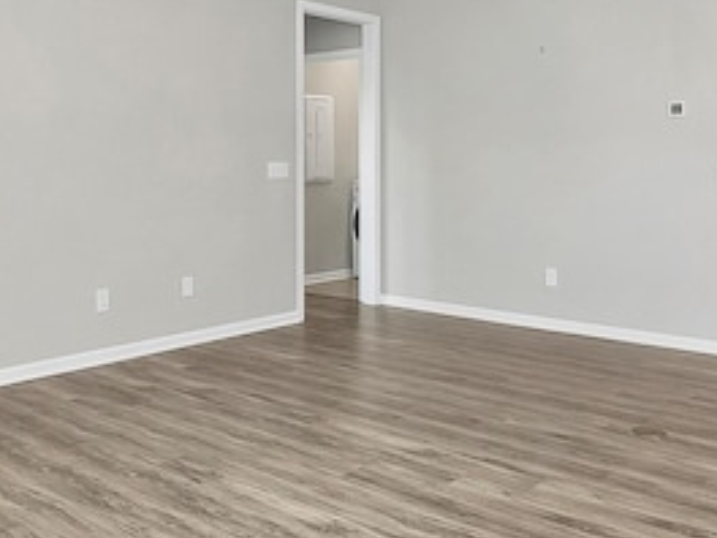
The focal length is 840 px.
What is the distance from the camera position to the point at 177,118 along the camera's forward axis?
5.21 metres

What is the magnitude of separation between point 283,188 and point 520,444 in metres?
2.93

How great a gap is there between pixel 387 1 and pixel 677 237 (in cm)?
293

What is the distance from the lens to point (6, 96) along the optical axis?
4.29 metres

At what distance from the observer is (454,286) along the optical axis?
6.61 m

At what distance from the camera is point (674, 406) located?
4295 millimetres

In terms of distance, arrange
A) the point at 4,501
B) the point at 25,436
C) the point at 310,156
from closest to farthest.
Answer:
the point at 4,501 → the point at 25,436 → the point at 310,156

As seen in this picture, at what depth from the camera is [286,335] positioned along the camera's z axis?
19.1 ft

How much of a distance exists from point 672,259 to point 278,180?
268 cm

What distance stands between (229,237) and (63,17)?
5.99 ft

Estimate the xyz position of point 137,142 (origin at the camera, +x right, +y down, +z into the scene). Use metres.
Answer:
(-1.35, -0.77, 4.98)

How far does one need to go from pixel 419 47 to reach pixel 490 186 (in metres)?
1.26

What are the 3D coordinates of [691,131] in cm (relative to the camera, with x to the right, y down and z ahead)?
(211, -89, 541)

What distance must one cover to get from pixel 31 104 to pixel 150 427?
1.88 meters

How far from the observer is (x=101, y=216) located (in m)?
4.83

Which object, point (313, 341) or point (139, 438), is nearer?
point (139, 438)

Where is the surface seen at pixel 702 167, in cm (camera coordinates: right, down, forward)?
(216, -66, 539)

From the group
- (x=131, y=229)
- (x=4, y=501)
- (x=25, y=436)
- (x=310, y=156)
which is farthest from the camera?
(x=310, y=156)

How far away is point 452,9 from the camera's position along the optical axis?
6.33 metres

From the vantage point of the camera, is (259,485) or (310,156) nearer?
(259,485)

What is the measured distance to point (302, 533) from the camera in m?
2.84

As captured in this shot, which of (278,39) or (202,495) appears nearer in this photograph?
(202,495)

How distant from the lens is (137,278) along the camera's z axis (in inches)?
200
